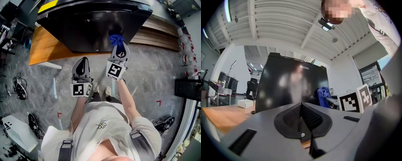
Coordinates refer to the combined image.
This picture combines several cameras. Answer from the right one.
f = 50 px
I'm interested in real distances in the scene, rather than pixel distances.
the spot at (332, 62) to the spot at (329, 94) straight line - 2927 millimeters.
the spot at (274, 77) vs the spot at (327, 60) farther - The spot at (327, 60).
depth of the spot at (280, 74) - 207 millimeters.
